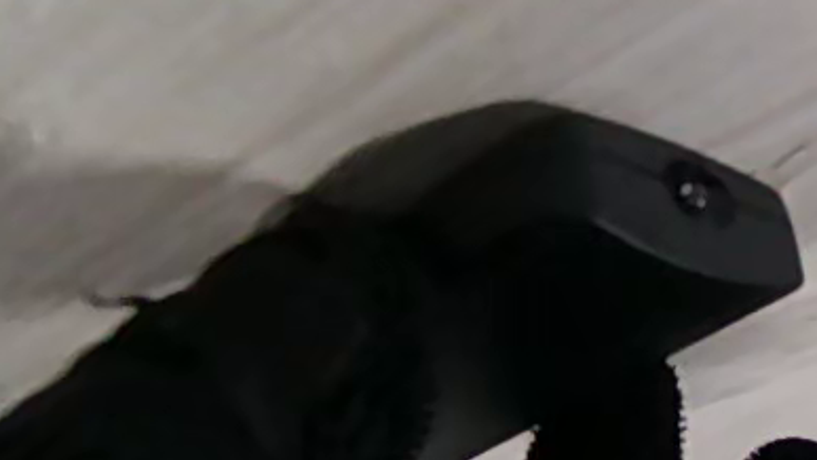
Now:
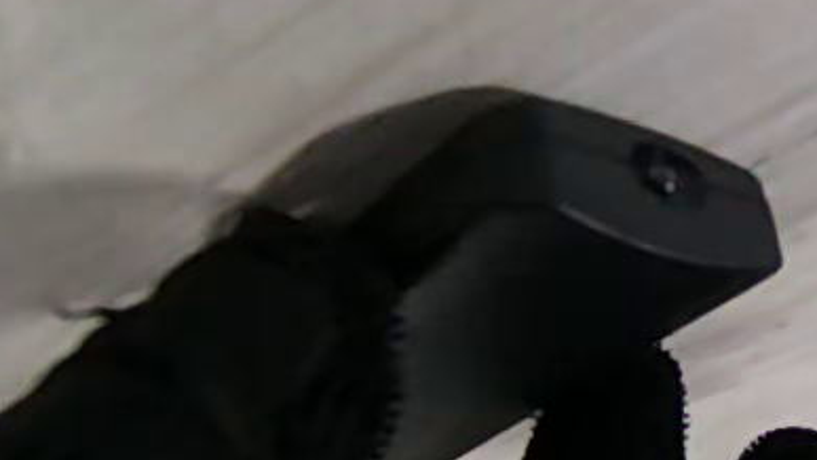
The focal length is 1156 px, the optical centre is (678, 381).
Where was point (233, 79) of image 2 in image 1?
[260, 57]
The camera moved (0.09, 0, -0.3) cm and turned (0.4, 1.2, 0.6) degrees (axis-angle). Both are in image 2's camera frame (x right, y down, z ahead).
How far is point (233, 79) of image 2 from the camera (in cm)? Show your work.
Same point in image 1: (260, 57)
Lens distortion: small
Without the rotation = (260, 57) rotated by (-0.4, -1.2, -0.6) degrees = (230, 68)
Disparity in y = 68 − 79 = -11 px
Pixels from centre = 68 − 381 = -313 px
Depth = (focal length × move down − pixels from centre × move ahead) ÷ disparity = (1156 × 0 − (-313) × (-0.3)) ÷ (-11) = (0 − 93.9) ÷ (-11) = -93.9 ÷ (-11) = 8.5 cm
